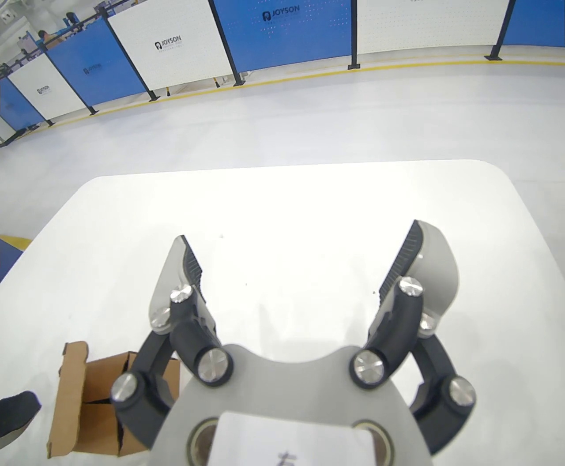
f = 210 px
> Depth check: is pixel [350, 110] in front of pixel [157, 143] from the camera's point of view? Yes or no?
yes
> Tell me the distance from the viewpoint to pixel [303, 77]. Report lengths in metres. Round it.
roughly 2.6 m
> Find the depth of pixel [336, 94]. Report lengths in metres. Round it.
roughly 2.1 m
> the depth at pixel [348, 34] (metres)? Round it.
roughly 2.3 m
